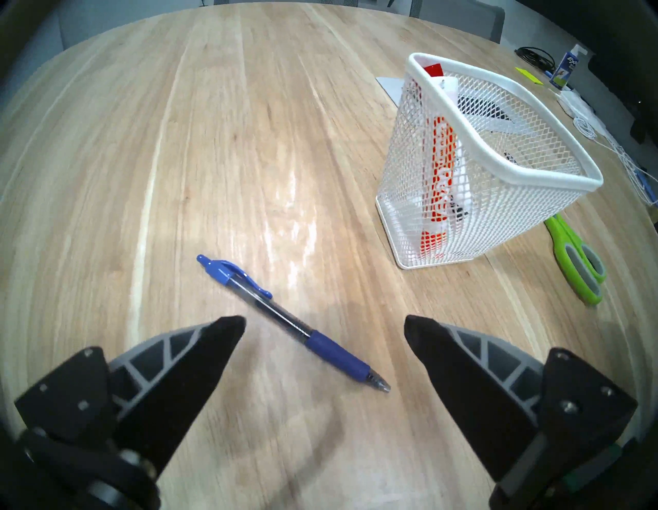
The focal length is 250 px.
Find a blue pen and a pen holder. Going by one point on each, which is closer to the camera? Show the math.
Blue pen: at (225, 271), depth ≈ 15.2 cm
Pen holder: at (478, 169), depth ≈ 9.0 cm
Depths: 9.0 < 15.2
Closer to the camera: pen holder
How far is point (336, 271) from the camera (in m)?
0.174
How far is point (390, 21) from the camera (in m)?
0.551
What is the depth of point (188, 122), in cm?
23.1
